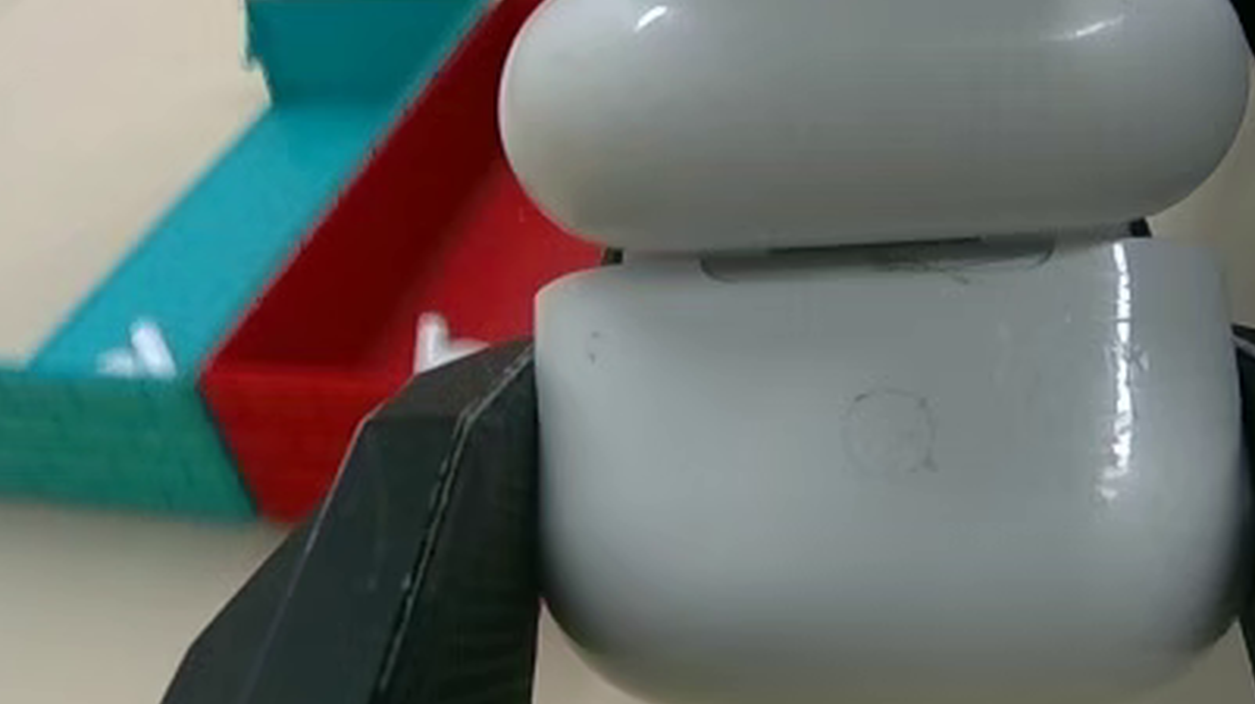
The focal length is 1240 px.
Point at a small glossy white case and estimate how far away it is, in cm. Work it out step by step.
Pixel: (887, 427)
Edge pixels: (536, 340), (1224, 311)
Span in the image = sqrt((1224 - 536)**2 + (340 - 311)**2) = 689 px
True span ~ 5.0 cm
Distance = focal length * true span / span in the image = 1240 * 5.0 / 689 = 9.0 cm
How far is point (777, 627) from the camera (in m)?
0.08
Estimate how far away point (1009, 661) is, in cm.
8.2
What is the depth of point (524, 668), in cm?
8.2
